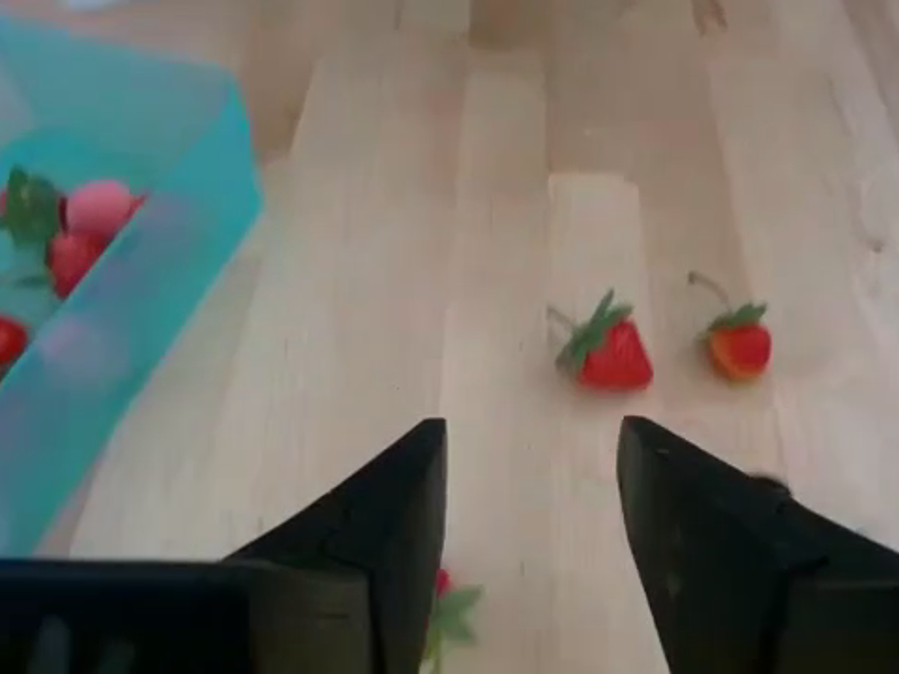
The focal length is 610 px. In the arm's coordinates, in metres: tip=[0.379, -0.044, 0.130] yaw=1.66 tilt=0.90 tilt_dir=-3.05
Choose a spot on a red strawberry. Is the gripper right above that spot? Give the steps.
Red strawberry: pixel (602, 356)
Spot straight below the gripper: (495, 588)
Error right in the image ≈ 0.045 m
Error up in the image ≈ 0.083 m
Image right, in the arm's axes = (cos(yaw), sin(yaw)) = (cos(1.66), sin(1.66)) = (-0.089, 0.996)
Image up, in the arm's axes = (-sin(yaw), cos(yaw)) = (-0.996, -0.089)
Move = error right × image right + error up × image up = 0.045 × (-0.089, 0.996) + 0.083 × (-0.996, -0.089) = (-0.087, 0.037) m
Goal = tip + move = (0.379, -0.044) + (-0.087, 0.037) = (0.292, -0.007) m
Distance to move = √((-0.087)² + 0.037²) = 0.095 m
Lined up (within 0.02 m)? 0.095 ≥ 0.02, so no
